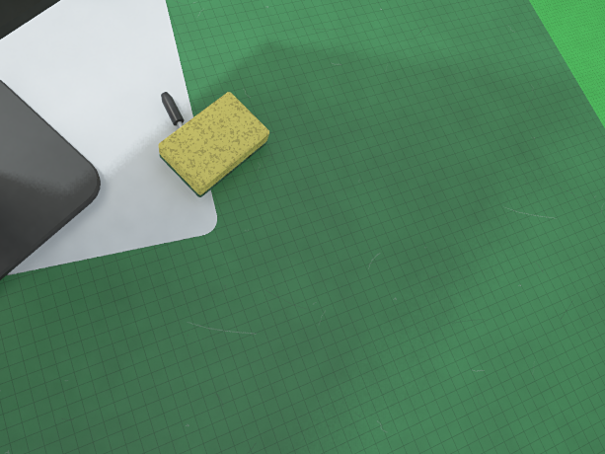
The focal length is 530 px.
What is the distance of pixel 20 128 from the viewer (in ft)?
1.553

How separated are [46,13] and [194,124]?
201 mm

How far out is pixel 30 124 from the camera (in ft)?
1.563

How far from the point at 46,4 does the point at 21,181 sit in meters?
0.162

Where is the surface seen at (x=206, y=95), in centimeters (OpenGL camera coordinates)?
(-9.8, 13.5, -53.5)

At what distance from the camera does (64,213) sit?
459 millimetres

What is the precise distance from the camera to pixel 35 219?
0.452 metres

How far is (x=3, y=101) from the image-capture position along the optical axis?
0.478 meters

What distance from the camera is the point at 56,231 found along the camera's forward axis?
0.459 metres

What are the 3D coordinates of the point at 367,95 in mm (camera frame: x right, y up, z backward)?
(71, 144, -575)

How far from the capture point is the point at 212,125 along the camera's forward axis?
496mm

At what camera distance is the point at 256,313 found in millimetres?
479

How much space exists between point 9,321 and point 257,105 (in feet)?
0.994

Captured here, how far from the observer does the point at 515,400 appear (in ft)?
1.658

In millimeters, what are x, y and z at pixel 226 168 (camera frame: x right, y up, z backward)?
(-71, 55, -488)
